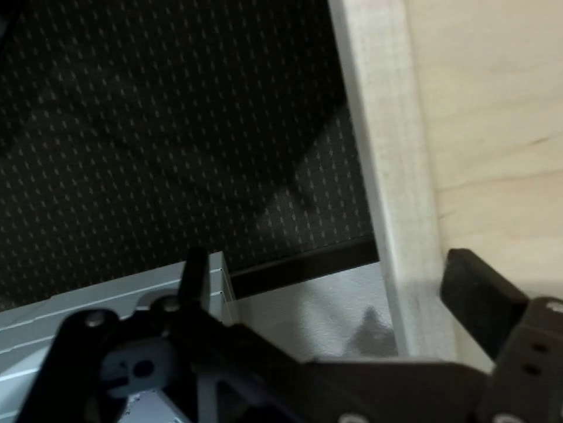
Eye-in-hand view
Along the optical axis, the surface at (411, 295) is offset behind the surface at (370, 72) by 24 mm.
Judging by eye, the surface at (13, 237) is 840 mm from the camera.
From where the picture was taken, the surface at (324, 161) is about 871 mm away.
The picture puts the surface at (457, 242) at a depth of 169 mm.
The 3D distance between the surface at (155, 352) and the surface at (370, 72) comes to 108 mm.
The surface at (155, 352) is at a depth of 110 mm.
